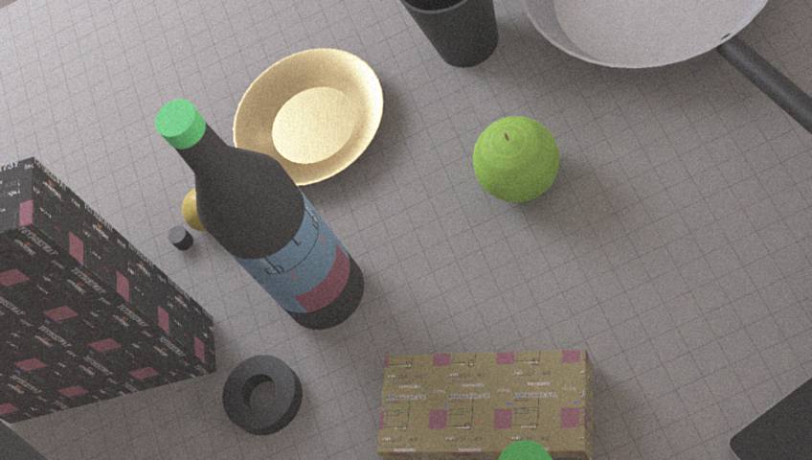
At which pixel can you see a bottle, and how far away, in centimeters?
(265,222), 90.3 centimeters

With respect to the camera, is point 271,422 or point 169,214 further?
point 169,214

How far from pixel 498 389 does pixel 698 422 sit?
0.157m

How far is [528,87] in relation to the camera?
3.663 feet

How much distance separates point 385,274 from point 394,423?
157 millimetres

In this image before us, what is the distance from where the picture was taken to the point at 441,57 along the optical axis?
1.156 meters

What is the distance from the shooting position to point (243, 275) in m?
1.115

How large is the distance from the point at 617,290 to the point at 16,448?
50.7 cm

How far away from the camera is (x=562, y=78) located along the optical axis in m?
1.110

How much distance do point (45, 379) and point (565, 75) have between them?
1.770 feet

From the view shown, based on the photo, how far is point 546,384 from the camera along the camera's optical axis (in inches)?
37.13

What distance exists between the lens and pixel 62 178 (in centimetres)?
123.0

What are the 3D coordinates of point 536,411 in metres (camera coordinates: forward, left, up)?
(0.936, -0.102, -0.141)

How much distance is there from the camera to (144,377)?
1065mm

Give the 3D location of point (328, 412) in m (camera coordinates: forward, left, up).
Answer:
(1.028, 0.066, -0.156)

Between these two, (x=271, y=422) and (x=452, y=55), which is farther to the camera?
(x=452, y=55)

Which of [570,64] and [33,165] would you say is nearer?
[33,165]

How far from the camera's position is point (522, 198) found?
1031mm
